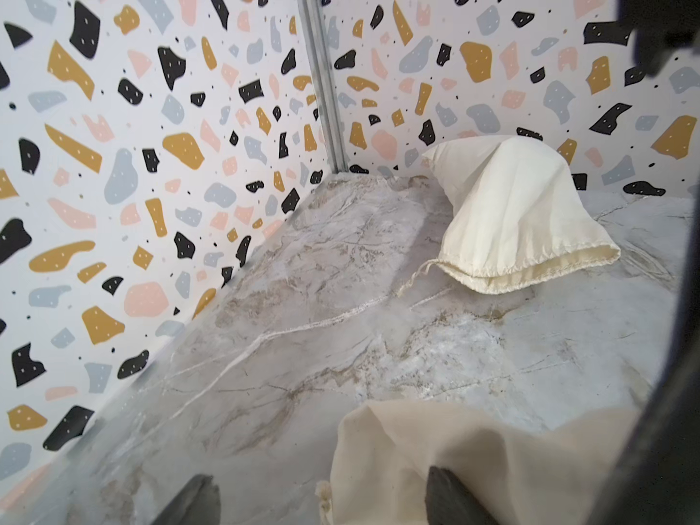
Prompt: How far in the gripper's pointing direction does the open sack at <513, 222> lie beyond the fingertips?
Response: 31.7cm

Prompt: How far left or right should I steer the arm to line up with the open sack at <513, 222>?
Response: right 22.3cm

